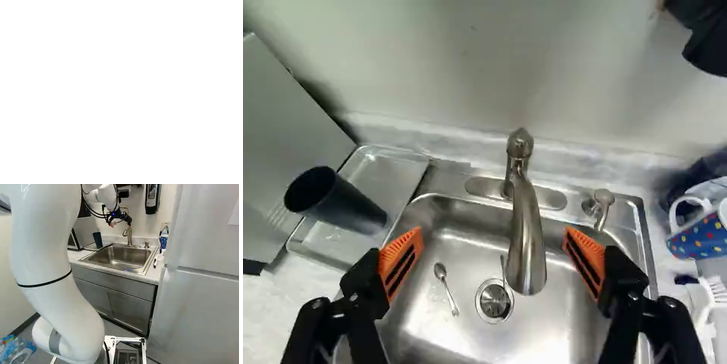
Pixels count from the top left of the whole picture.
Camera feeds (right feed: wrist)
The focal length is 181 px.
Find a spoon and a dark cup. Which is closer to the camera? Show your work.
Spoon: pixel (445, 288), depth ≈ 55.6 cm
Dark cup: pixel (335, 200), depth ≈ 30.4 cm
Depths: 30.4 < 55.6
Closer to the camera: dark cup
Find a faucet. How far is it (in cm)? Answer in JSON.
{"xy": [525, 235], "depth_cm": 21.6}
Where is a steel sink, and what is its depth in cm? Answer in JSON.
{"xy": [447, 250], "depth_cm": 60.4}
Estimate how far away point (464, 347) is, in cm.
48.3
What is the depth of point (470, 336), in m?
0.496
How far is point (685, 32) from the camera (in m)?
0.222
